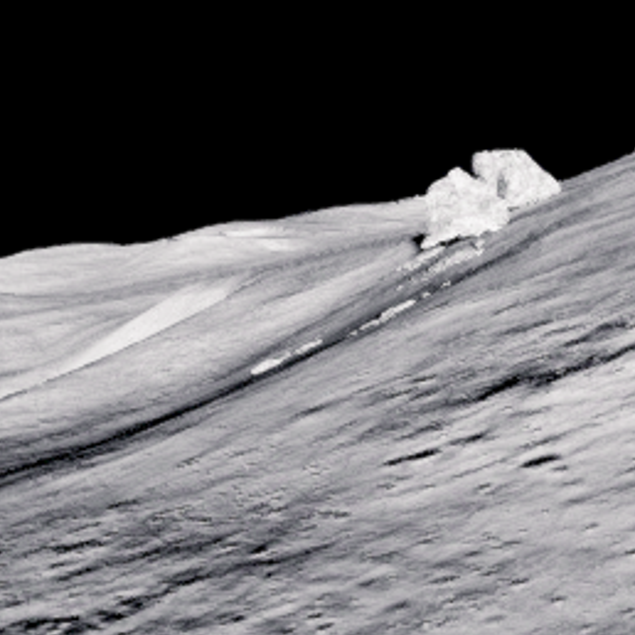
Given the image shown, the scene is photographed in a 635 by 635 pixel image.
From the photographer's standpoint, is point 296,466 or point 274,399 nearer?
point 296,466

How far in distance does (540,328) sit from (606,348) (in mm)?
3974

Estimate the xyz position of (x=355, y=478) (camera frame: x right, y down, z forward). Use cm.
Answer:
(90, 373, 1981)

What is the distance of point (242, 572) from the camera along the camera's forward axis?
55.7 feet

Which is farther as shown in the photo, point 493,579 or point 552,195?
point 552,195

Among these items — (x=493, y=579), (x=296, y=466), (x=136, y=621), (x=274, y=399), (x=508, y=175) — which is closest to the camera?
(x=493, y=579)

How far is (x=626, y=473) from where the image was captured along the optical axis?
1535 cm

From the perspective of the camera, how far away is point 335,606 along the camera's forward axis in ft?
47.3

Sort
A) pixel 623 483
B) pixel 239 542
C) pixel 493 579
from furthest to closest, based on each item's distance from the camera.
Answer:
1. pixel 239 542
2. pixel 623 483
3. pixel 493 579

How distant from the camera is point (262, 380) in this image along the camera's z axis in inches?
1508

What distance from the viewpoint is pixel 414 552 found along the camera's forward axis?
15337 millimetres

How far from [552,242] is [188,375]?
104 feet

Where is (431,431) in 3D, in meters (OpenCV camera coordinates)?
(2.92, 2.79, 20.97)

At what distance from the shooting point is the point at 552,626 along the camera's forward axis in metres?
11.9

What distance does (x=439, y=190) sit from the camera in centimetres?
6463

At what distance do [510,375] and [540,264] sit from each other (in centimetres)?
1395

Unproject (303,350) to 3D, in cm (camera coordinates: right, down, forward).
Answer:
(-80, 161, 4538)

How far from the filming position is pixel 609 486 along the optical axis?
1515cm

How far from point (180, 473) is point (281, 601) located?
36.5 feet

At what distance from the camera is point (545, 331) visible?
2548 centimetres

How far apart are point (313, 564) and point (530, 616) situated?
16.6ft

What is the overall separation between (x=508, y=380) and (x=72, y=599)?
1235 centimetres

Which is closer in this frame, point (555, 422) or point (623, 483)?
point (623, 483)
